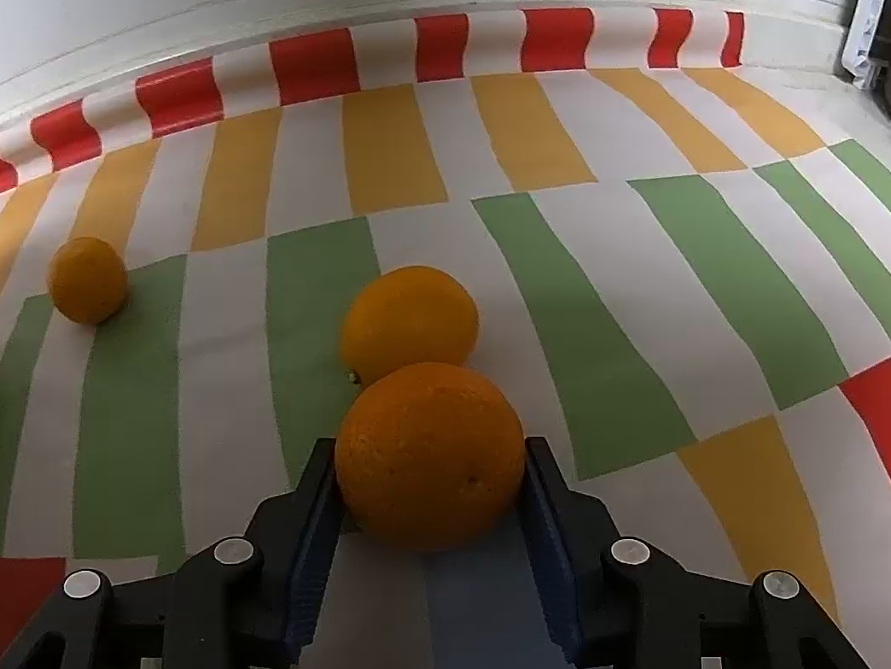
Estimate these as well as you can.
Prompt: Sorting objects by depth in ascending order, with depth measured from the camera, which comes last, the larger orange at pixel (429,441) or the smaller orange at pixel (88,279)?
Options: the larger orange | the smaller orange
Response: the smaller orange

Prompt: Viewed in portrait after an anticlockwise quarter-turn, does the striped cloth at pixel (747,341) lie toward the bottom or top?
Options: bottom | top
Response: top

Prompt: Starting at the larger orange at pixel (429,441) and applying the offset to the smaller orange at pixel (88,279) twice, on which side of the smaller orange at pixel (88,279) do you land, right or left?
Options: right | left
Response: left

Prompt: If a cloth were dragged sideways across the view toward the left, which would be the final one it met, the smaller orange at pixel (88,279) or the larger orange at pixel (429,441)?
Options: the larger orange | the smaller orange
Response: the smaller orange

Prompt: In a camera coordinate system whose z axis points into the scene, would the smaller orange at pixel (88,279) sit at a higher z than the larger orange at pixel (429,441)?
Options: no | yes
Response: yes

